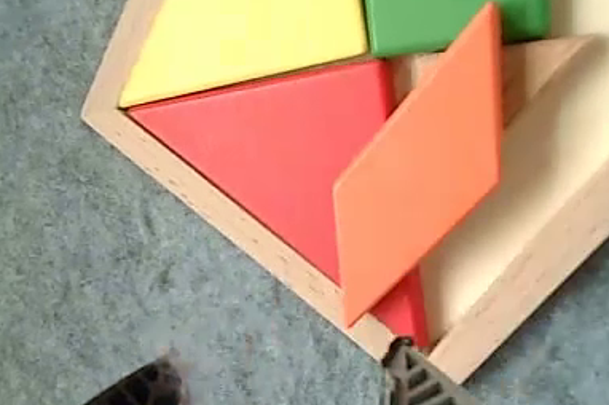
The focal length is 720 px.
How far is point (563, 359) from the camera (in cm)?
16.8
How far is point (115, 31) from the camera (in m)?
0.18
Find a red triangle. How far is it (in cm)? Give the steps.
Pixel: (275, 141)
Endpoints: (232, 197), (338, 65)
Span in the image = sqrt((338 - 232)**2 + (197 - 65)**2) = 169 px
Physical span ~ 4.2 cm
Depth = focal length * physical span / span in the image = 720 * 4.2 / 169 = 17.9 cm
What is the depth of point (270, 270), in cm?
18.6
